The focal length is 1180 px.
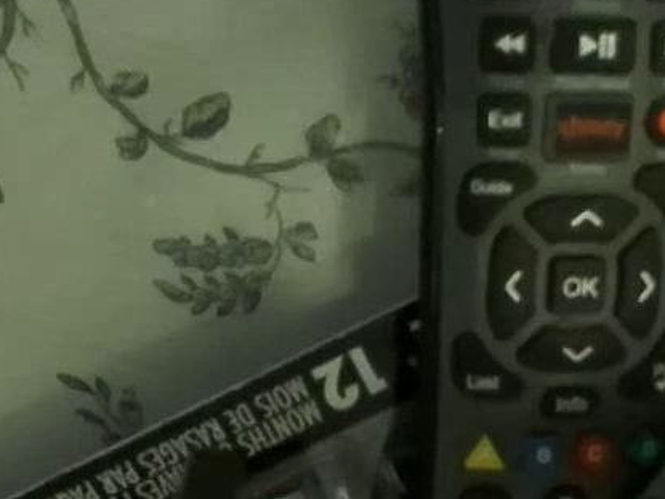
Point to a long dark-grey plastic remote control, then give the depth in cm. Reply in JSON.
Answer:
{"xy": [580, 288], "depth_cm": 19.0}

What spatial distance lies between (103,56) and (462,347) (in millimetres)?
81

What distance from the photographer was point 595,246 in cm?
18.9

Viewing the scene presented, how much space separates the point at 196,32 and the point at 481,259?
6.5 cm

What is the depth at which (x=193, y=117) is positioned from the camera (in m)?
0.213

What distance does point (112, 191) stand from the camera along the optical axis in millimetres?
217

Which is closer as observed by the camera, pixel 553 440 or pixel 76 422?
pixel 553 440

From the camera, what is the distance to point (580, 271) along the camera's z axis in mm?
190

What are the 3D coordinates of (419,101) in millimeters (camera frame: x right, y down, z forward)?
(16, -26, 214)

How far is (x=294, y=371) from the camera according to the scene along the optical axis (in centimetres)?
20.2

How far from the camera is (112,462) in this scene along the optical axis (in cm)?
19.8

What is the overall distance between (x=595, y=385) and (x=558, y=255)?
0.023 metres

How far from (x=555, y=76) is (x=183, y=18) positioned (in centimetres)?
6.6

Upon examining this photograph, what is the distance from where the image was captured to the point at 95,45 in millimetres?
209

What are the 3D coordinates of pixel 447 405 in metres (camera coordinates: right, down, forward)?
(0.019, 0.026, 0.193)

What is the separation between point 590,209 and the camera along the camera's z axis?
7.39 inches

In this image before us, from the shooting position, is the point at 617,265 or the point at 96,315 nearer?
the point at 617,265
